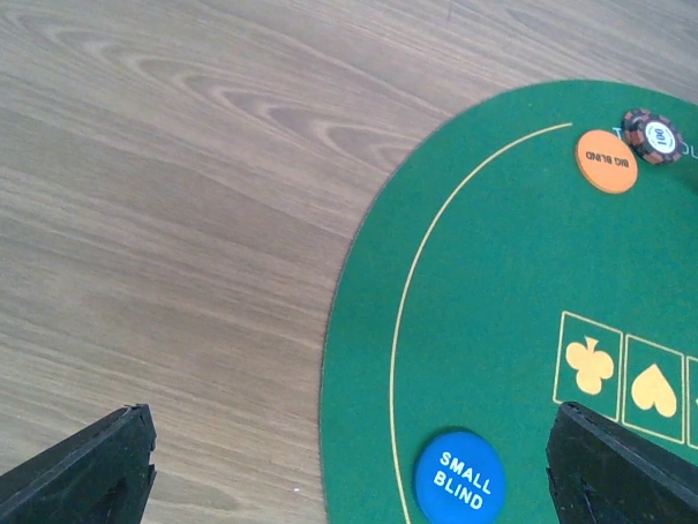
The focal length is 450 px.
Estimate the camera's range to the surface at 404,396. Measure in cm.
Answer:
Estimated at 23 cm.
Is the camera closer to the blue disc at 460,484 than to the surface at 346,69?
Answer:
Yes
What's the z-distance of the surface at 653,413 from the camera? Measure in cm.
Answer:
Approximately 26 cm.
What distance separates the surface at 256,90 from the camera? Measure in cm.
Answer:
I'd estimate 27 cm.
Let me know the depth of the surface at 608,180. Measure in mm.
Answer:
It's roughly 313 mm from the lens.
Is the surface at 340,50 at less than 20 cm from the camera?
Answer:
No
